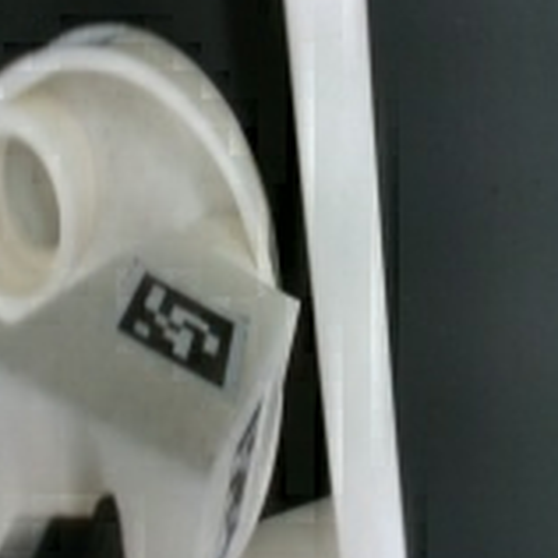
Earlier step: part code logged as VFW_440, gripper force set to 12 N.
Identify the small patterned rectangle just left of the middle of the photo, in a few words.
A black-and-white fiducial marker

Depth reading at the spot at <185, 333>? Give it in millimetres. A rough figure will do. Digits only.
112

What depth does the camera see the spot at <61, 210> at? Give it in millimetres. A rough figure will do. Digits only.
149

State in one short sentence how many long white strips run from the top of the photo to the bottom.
There is one long white strip.

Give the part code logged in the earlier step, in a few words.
VFW_440

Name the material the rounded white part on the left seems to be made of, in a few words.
White plastic

